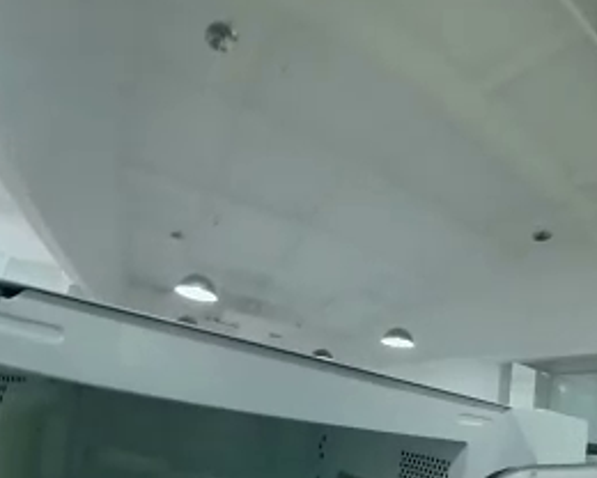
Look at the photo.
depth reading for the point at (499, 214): 3.85 m
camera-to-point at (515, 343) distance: 4.07 m
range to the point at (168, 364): 0.14 m
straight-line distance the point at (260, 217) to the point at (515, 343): 3.92 m
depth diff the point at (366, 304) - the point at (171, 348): 6.02 m
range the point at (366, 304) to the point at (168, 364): 6.24 m
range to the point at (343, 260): 5.47 m
